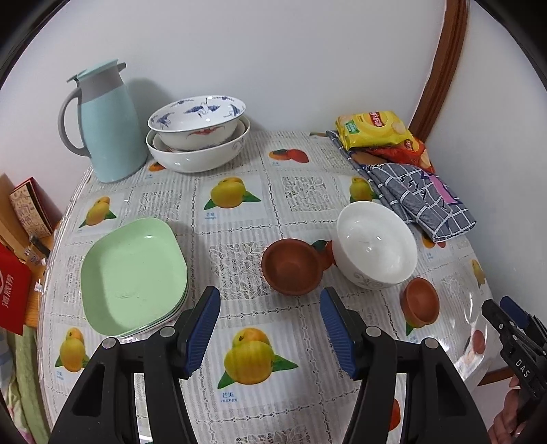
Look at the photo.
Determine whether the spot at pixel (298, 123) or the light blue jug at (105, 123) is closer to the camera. The nearer to the camera, of the spot at pixel (298, 123) and the light blue jug at (105, 123), is the light blue jug at (105, 123).
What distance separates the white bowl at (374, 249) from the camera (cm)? The range from the camera to the white bowl at (374, 249) is 28.4 centimetres.
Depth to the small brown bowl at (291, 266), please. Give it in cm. The small brown bowl at (291, 266) has a depth from the camera of 25.3 centimetres.
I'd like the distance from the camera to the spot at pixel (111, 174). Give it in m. Relative to the camera, the spot at pixel (111, 174) sits at a depth of 0.308 metres.
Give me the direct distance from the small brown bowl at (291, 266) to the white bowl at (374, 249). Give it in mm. The real-world distance between the small brown bowl at (291, 266) and the white bowl at (374, 249) is approximately 134 millimetres.
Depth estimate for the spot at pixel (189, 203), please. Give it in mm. The spot at pixel (189, 203) sits 303 millimetres from the camera.
